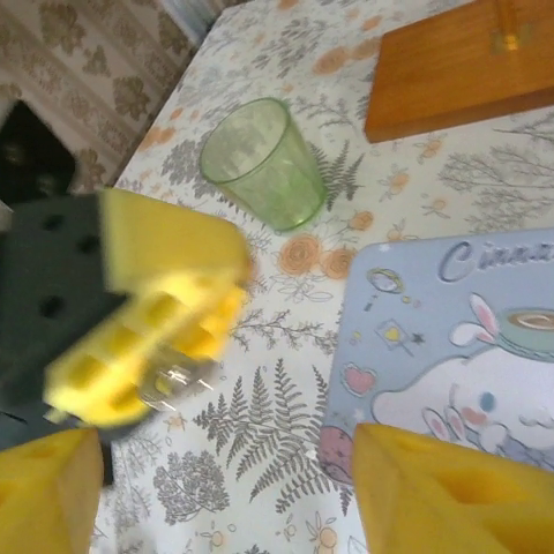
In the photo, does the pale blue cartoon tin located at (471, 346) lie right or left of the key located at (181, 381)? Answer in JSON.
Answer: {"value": "right"}
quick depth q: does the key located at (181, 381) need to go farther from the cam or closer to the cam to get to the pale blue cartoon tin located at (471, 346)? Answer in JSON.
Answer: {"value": "farther"}
